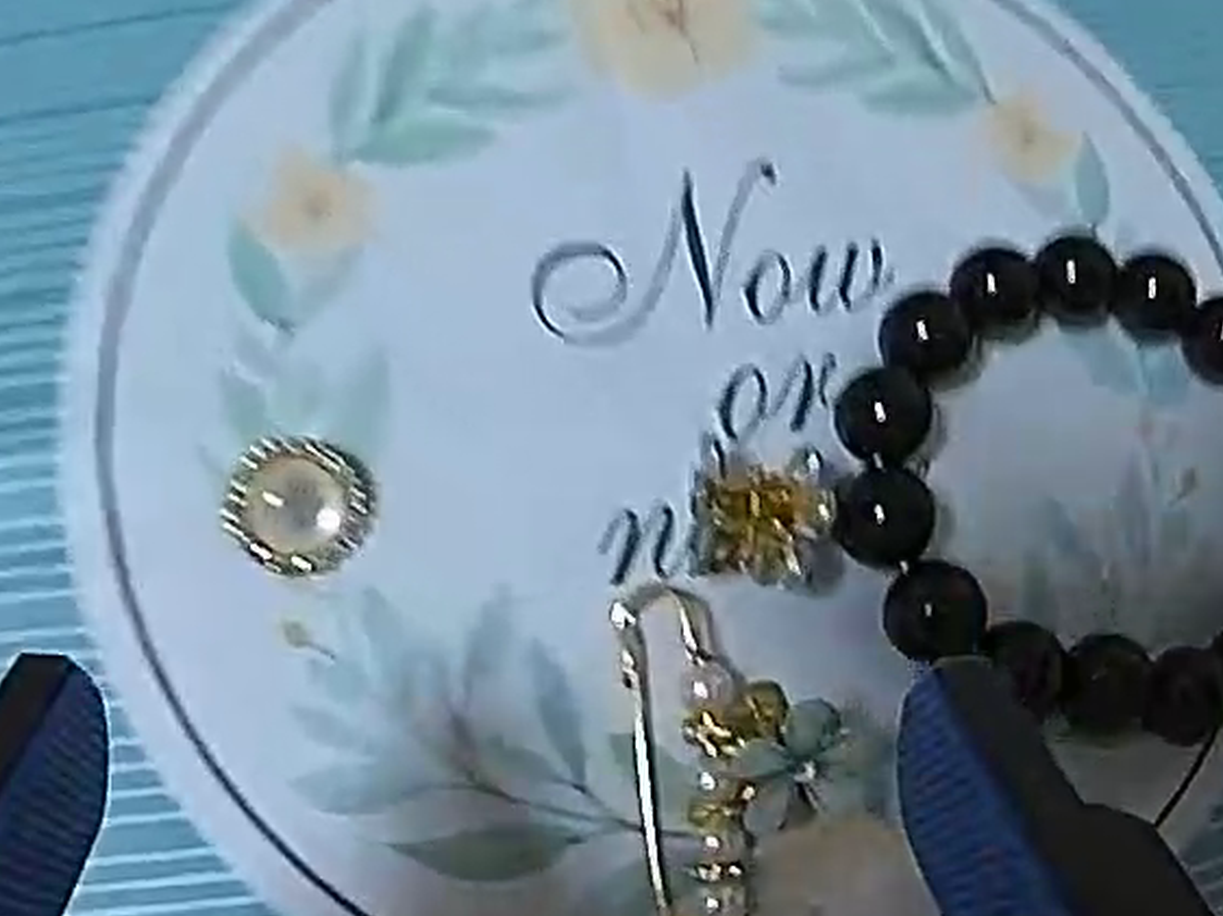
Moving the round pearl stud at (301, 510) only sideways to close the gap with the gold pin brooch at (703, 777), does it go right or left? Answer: right
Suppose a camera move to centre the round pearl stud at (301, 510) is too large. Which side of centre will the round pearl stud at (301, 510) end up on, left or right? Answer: right
